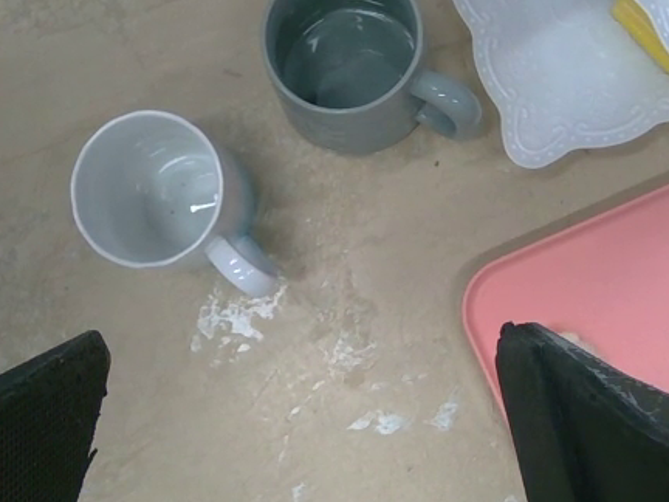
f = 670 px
### Does a tool sliding straight from the white mug at pixel 161,188 to the grey mug at pixel 325,37 move toward the image's right edge?
yes

### Suppose the image were accidentally flipped horizontally. Would the grey mug at pixel 325,37 then show up to the left or right of the white mug at pixel 161,188?
left

